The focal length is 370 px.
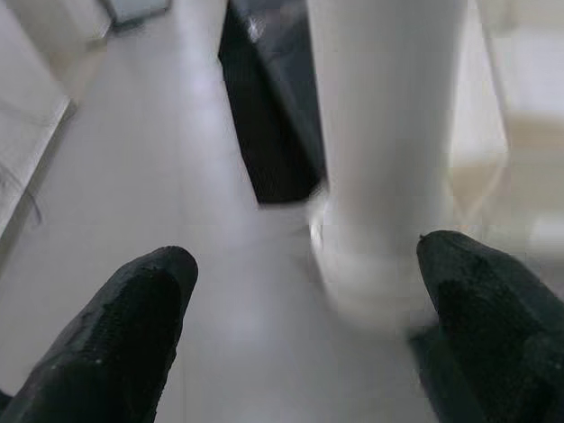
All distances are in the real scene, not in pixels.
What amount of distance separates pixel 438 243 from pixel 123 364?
74 millimetres

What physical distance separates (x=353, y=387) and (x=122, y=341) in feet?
2.818

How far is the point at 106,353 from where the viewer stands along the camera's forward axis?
0.064 m

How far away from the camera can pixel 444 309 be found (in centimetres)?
8.5

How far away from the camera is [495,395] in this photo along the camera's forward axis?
0.068 m

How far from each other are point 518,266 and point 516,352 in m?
0.019

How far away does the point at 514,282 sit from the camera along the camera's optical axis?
0.226ft

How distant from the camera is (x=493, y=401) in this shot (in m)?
0.069

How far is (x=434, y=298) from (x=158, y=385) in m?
0.068

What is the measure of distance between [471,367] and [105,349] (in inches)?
2.77

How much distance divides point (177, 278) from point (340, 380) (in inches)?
32.83

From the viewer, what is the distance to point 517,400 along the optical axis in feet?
0.208

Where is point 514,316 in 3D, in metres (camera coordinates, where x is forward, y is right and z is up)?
(0.064, 0.040, -0.018)

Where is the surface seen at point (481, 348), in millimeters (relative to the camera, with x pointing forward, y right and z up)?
(71, 39, -27)

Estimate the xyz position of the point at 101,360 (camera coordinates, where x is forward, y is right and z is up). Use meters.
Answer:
(0.064, -0.031, -0.025)

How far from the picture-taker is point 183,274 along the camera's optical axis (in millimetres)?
96

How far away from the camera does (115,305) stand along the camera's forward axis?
0.072 m

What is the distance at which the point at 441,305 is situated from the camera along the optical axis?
0.088m
